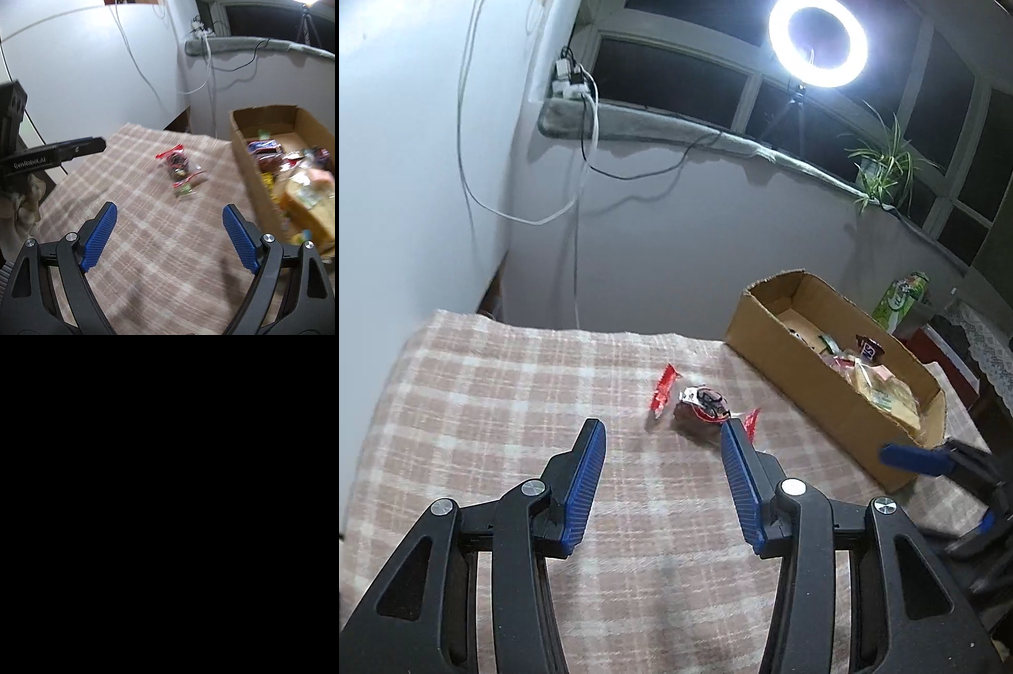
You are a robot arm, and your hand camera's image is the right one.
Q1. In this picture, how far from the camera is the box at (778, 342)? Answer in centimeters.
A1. Approximately 28.4cm.

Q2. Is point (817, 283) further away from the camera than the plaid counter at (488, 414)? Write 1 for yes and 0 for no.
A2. 1

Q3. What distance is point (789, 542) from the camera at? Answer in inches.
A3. Approximately 2.5in.

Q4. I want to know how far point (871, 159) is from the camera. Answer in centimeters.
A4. Approximately 66.0cm.

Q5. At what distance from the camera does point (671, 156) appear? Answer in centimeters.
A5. Approximately 55.1cm.

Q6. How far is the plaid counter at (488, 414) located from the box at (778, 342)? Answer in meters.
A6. Approximately 0.250m.

